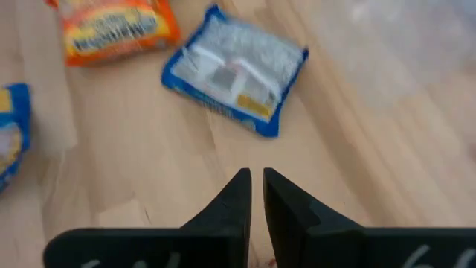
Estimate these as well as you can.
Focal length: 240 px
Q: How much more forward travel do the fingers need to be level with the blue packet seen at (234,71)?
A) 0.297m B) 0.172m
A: B
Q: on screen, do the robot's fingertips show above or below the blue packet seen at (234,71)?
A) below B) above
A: A
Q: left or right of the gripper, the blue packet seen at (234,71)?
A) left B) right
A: A
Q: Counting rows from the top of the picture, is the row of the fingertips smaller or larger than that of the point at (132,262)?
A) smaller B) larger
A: A
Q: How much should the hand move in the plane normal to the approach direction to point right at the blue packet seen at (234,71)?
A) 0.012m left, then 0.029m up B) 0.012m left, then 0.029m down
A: A
